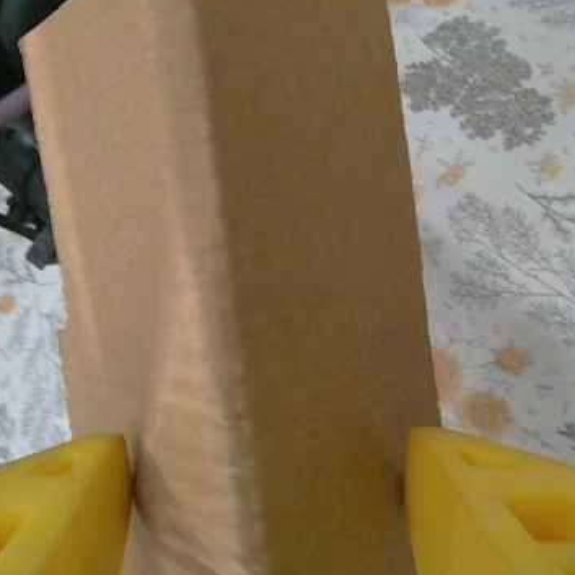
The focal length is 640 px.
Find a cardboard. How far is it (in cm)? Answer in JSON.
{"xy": [219, 113], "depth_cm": 7.9}
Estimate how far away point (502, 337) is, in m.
0.40
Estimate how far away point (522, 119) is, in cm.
44.9
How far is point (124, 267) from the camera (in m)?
0.09
